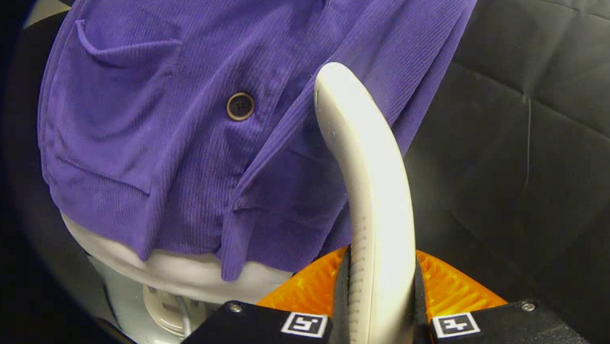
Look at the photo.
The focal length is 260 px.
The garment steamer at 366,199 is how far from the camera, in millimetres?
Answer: 119 millimetres
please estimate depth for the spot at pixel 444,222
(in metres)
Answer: 0.560 metres
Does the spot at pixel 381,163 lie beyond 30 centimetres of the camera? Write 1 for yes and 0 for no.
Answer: 0
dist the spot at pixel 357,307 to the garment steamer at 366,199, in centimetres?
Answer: 5.8 centimetres
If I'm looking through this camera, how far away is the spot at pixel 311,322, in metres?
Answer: 0.073 metres
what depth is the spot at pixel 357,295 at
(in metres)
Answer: 0.102 metres
